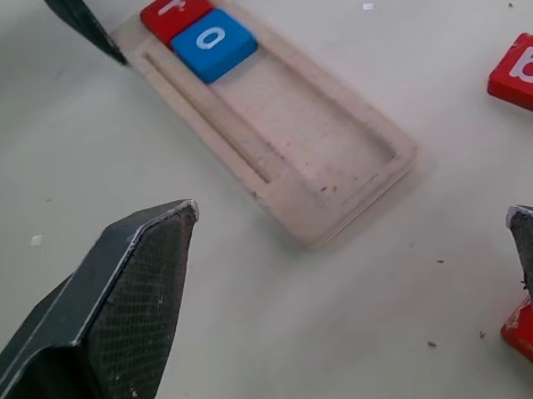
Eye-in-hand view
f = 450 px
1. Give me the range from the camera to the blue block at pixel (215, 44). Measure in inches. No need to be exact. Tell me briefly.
The depth of the blue block at pixel (215, 44) is 9 in.
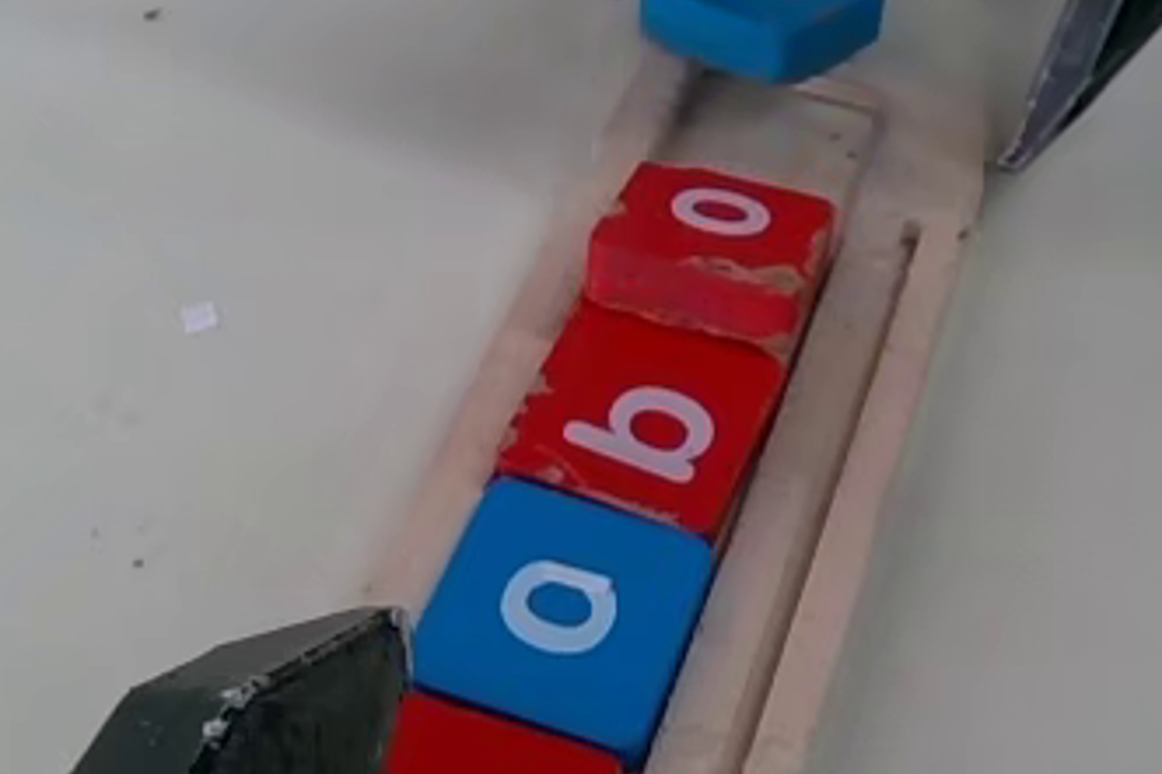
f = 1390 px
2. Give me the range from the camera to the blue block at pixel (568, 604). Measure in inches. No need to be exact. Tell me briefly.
The depth of the blue block at pixel (568, 604) is 7 in.
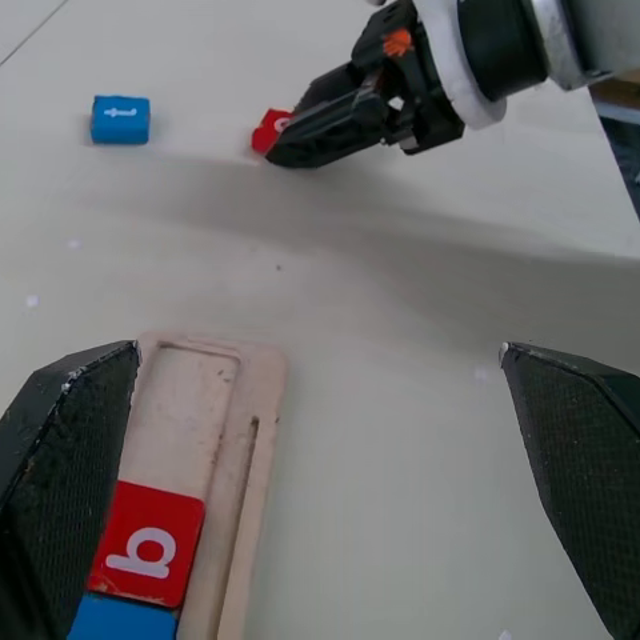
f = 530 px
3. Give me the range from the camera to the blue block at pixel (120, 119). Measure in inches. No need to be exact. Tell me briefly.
The depth of the blue block at pixel (120, 119) is 11 in.
